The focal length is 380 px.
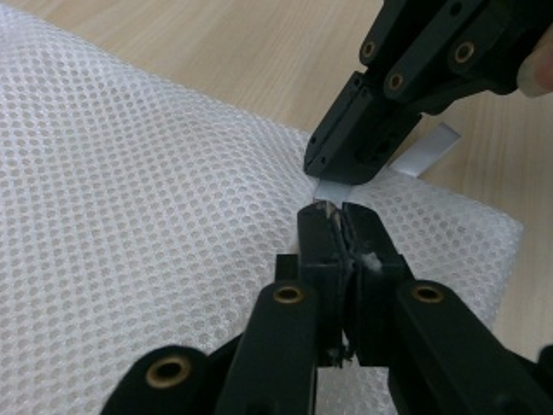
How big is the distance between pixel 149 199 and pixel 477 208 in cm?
12.0

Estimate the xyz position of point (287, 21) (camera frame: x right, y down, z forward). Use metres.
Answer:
(0.006, -0.102, 0.205)

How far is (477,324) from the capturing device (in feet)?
0.193

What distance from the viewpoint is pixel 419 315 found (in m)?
0.062

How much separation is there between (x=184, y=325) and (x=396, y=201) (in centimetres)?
8.7

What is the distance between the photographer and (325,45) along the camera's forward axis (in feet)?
0.648

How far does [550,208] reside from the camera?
156mm

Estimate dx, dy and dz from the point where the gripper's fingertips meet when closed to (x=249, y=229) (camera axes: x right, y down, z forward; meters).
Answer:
(-0.028, 0.000, 0.025)

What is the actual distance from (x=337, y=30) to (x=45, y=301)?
186 mm

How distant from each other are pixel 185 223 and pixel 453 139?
10.9 cm

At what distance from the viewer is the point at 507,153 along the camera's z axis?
0.170m

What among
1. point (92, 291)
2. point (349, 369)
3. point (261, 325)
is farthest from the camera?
point (92, 291)

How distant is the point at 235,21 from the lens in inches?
7.86

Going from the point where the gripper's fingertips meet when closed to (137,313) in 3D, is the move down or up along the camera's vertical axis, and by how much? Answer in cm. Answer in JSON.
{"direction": "down", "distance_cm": 2.6}

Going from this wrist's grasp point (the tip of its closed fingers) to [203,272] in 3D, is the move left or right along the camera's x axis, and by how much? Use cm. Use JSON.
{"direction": "left", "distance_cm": 4.3}

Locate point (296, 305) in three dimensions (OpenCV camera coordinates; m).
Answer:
(0.004, 0.018, 0.068)

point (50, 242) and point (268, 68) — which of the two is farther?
point (268, 68)

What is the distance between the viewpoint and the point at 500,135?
6.88 inches

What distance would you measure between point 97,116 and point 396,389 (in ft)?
0.477

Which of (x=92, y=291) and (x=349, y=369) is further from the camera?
(x=92, y=291)

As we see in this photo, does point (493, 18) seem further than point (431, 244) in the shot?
No

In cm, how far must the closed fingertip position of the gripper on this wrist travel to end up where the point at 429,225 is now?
4.3

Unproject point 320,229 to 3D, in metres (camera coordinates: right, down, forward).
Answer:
(0.010, 0.005, 0.088)

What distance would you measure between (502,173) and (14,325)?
0.635 ft

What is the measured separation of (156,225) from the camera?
0.451 ft

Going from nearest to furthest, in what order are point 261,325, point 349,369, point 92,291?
point 261,325, point 349,369, point 92,291

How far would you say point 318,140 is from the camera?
137 mm
